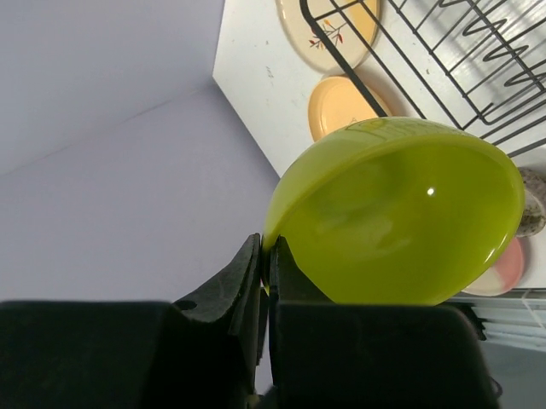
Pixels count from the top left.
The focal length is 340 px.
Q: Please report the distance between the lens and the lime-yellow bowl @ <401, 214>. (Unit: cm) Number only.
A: 19
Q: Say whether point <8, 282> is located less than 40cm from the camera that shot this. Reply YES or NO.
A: NO
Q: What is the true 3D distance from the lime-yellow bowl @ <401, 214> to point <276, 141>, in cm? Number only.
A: 65
